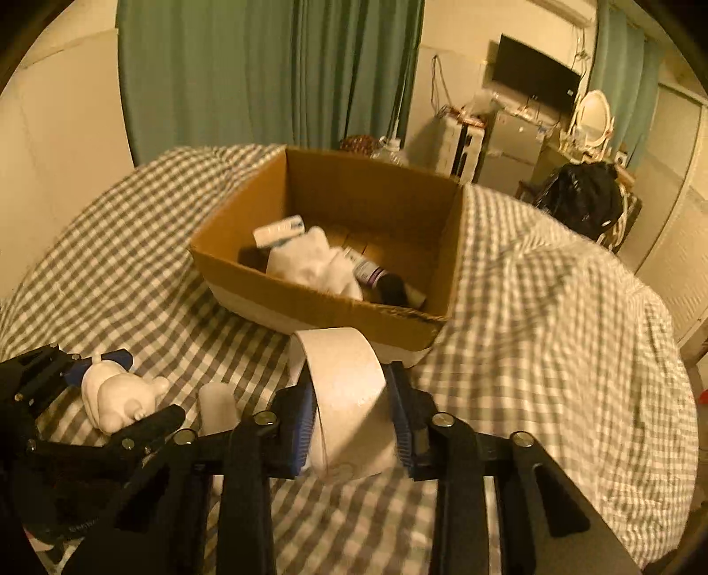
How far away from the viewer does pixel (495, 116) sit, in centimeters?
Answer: In camera coordinates, pixel (495, 116) has a depth of 125.0 cm.
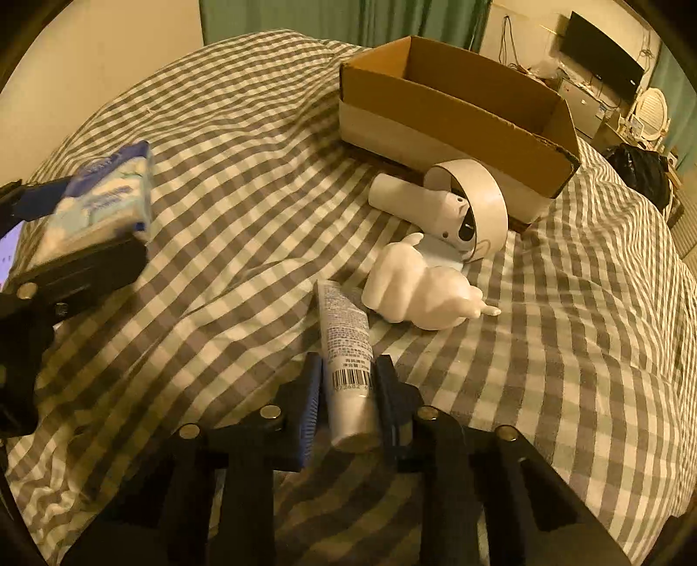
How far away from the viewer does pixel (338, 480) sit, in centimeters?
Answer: In camera coordinates, pixel (338, 480) has a depth of 8.2 cm.
